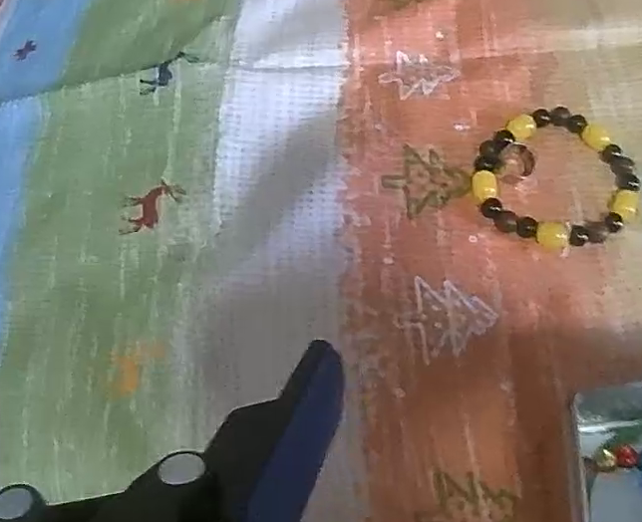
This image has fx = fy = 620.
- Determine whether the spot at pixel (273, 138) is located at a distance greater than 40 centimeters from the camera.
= No.
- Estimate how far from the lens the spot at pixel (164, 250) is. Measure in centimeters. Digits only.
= 28.8
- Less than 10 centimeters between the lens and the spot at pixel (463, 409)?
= No.
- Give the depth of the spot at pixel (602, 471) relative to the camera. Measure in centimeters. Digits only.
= 20.6
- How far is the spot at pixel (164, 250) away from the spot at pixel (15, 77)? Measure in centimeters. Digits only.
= 19.5
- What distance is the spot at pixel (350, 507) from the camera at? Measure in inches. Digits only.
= 8.7
